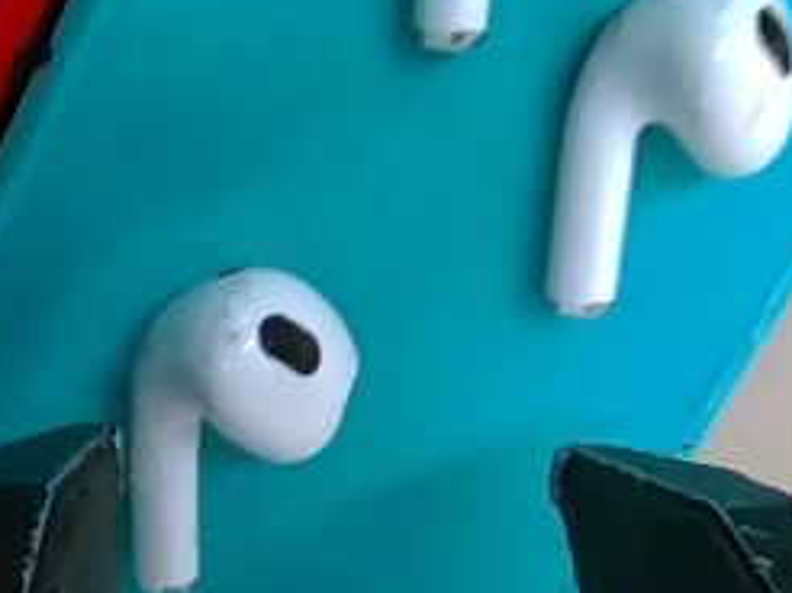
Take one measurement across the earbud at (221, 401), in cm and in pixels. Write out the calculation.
Actual size ≈ 2.3 cm
Edge pixels: (133, 494), (322, 296)
Size in pixels = √((322 − 133)² + (494 − 296)²) = 274 px
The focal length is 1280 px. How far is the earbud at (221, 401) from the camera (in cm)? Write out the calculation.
Distance = focal length × actual size ÷ size in pixels = 1280 × 2.3 ÷ 274 = 10.7 cm
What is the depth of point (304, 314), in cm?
10.1
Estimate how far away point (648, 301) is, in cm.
11.4
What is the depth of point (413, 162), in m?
0.11
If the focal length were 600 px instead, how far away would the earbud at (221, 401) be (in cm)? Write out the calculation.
Distance = focal length × actual size ÷ size in pixels = 600 × 2.3 ÷ 274 = 5.0 cm
